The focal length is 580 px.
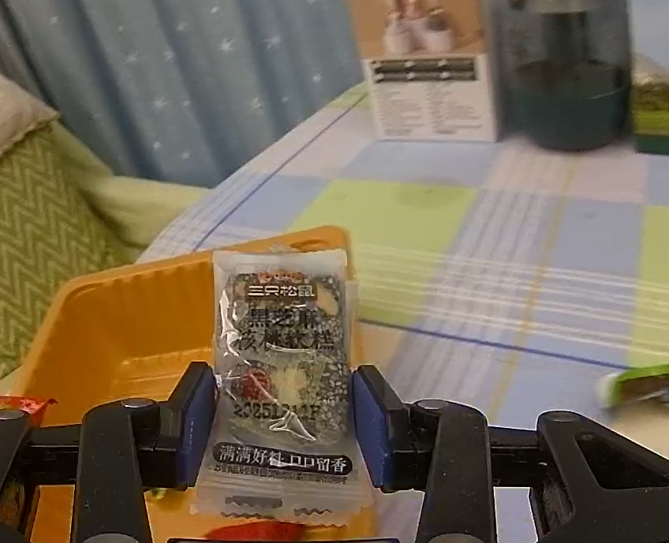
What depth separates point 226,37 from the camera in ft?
3.04

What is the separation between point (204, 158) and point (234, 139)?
0.330 feet

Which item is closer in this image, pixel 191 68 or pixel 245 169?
pixel 245 169

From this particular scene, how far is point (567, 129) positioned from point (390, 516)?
39.1 centimetres

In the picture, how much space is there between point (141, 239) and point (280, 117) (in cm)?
40.8

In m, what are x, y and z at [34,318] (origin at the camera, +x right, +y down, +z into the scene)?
(-0.565, 0.096, 1.016)

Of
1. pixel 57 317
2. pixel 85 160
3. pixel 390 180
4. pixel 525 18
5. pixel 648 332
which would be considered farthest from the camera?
pixel 85 160

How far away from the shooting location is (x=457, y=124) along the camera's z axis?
1.898 ft

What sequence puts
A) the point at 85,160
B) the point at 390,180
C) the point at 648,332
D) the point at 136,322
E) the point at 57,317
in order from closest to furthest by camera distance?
the point at 648,332 < the point at 57,317 < the point at 136,322 < the point at 390,180 < the point at 85,160

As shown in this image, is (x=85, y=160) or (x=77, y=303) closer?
(x=77, y=303)

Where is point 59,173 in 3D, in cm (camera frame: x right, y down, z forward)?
(-54.7, -19.3, 108.0)

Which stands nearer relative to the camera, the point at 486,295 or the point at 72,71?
the point at 486,295

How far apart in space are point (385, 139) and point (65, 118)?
3.212 feet

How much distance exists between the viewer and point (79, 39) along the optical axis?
1.14 metres

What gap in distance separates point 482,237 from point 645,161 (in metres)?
0.19

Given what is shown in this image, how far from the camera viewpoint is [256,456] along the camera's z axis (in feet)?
0.43

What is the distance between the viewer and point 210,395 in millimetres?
131

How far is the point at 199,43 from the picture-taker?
1.04 m

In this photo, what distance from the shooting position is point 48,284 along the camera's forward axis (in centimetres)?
103.4

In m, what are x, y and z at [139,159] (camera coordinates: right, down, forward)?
(-0.463, -0.266, 1.337)

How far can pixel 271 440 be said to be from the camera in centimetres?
13.2

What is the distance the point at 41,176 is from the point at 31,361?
83.8 cm

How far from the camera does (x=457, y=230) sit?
0.47 meters
